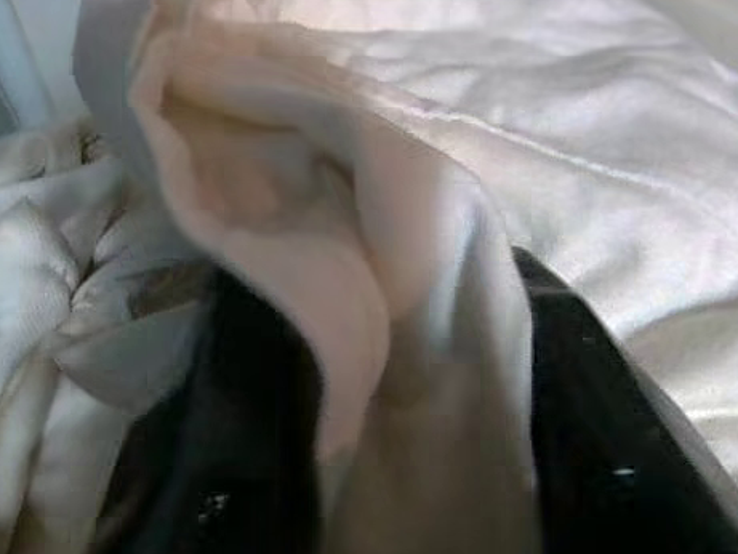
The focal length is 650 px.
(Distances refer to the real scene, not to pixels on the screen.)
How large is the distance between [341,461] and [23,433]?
0.233 feet

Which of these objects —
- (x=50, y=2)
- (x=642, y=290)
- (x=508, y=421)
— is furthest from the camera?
(x=50, y=2)

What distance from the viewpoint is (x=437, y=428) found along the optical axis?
6.7 cm

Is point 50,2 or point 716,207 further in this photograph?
point 50,2

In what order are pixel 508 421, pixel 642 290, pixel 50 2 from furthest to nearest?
pixel 50 2, pixel 642 290, pixel 508 421

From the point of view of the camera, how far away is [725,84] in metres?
0.171

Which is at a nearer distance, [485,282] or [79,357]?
[485,282]

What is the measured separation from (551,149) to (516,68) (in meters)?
0.035

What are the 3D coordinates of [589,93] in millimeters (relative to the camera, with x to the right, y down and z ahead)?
(46, -39, 138)

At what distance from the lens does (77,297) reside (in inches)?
4.63

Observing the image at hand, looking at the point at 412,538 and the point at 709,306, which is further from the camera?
the point at 709,306

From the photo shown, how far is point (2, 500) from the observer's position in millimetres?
104

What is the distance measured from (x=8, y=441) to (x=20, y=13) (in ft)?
0.446

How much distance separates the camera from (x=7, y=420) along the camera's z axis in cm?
10.8

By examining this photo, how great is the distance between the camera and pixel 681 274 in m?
0.109

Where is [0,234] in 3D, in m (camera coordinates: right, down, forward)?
(-0.070, -0.008, 0.117)

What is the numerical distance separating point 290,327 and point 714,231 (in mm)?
87

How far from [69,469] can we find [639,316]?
9.6 centimetres

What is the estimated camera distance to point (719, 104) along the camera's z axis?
6.12 inches

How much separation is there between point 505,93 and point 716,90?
0.206 ft

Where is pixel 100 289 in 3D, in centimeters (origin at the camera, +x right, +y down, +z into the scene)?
(-5.0, 0.2, 11.6)

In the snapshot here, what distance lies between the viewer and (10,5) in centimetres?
17.7

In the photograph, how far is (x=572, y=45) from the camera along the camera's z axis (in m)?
0.159
